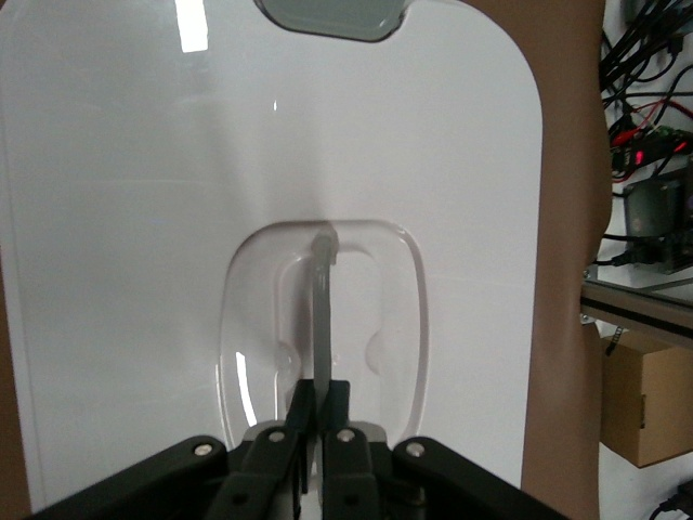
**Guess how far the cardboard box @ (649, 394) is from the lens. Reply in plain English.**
Estimated at 549 mm.

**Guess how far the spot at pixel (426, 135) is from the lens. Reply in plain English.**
Estimated at 203 mm.

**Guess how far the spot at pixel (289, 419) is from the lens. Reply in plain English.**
Estimated at 131 mm.

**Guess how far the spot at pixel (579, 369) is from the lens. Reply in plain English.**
Estimated at 570 mm.

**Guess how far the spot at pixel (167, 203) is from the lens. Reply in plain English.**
Estimated at 177 mm.

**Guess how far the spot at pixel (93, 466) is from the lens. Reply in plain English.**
Estimated at 180 mm.

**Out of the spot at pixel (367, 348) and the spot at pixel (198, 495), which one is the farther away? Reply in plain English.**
Looks like the spot at pixel (367, 348).

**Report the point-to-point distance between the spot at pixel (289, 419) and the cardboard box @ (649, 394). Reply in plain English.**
601 mm or so.

